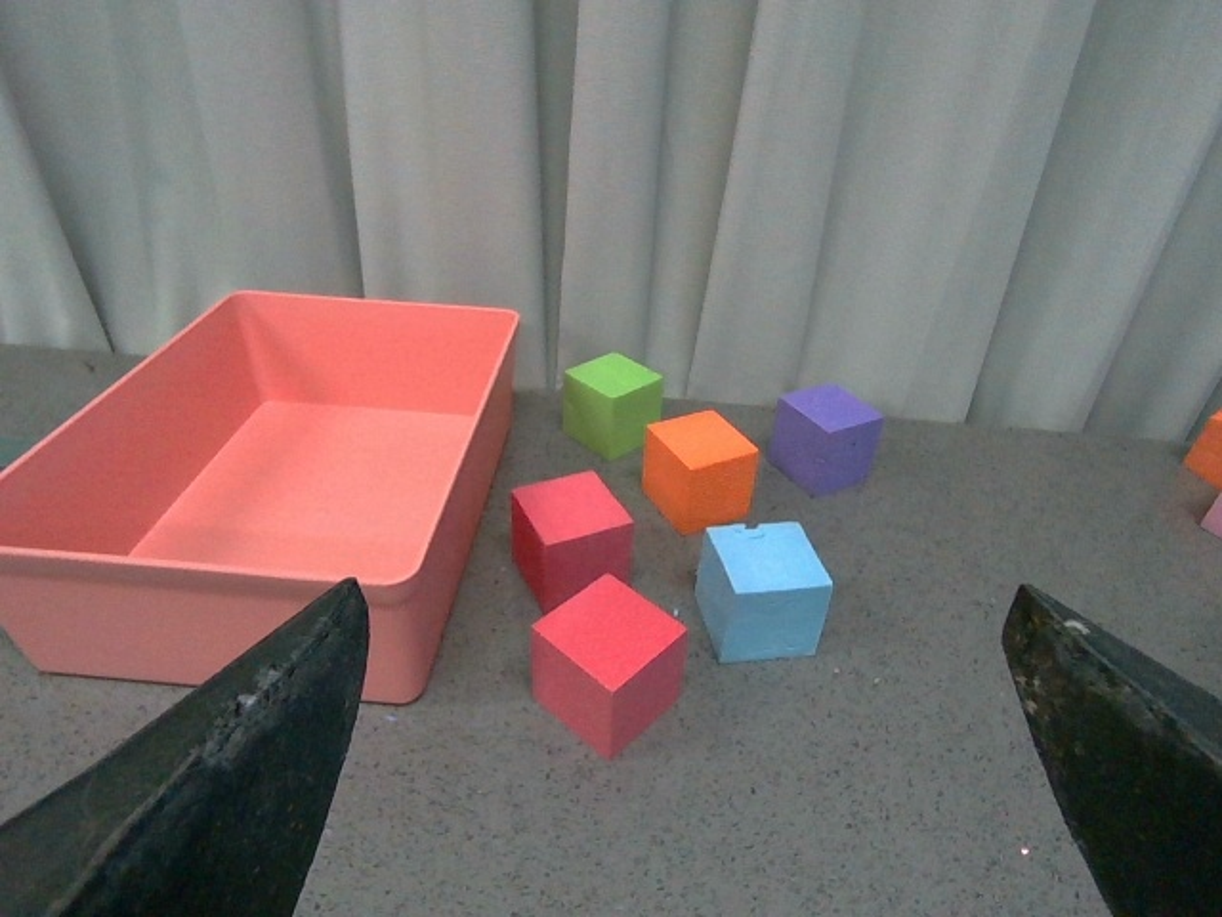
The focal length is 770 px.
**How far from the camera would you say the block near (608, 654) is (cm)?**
38.6 cm.

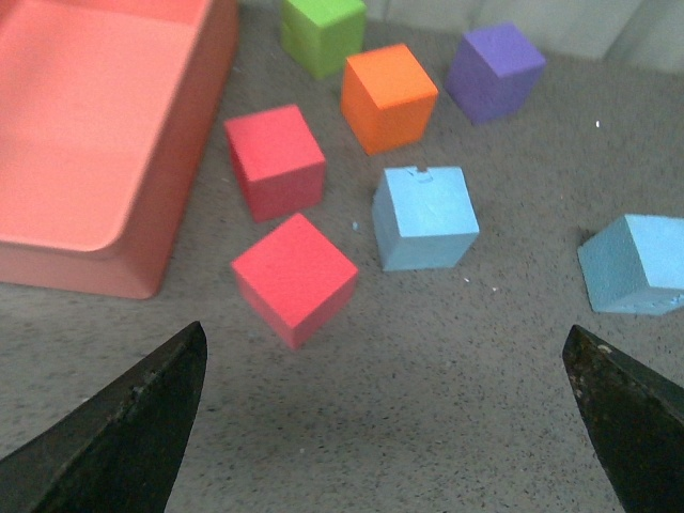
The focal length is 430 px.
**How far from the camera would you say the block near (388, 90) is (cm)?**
35.5 cm.

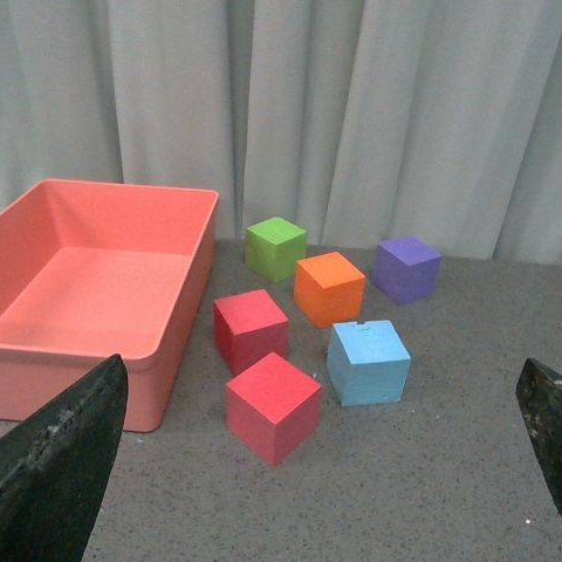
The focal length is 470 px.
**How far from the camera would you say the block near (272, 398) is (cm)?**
38.8 cm.

